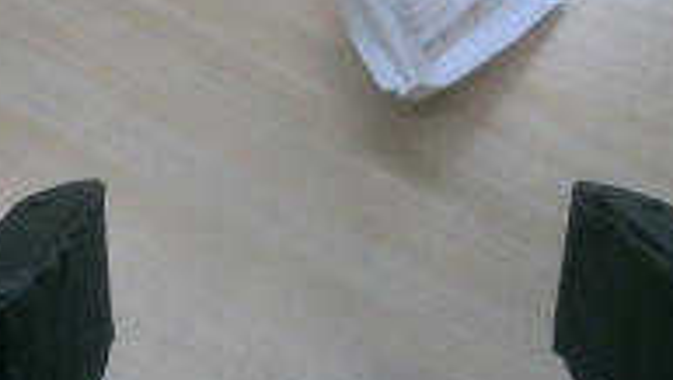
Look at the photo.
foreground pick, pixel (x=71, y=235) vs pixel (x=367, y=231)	pixel (x=71, y=235)
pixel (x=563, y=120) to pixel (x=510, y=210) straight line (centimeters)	2.8
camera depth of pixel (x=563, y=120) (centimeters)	17.1
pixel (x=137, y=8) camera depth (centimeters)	18.6
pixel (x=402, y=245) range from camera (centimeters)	15.1
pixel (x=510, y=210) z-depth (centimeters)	15.7
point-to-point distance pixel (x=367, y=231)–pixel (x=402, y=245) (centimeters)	0.7
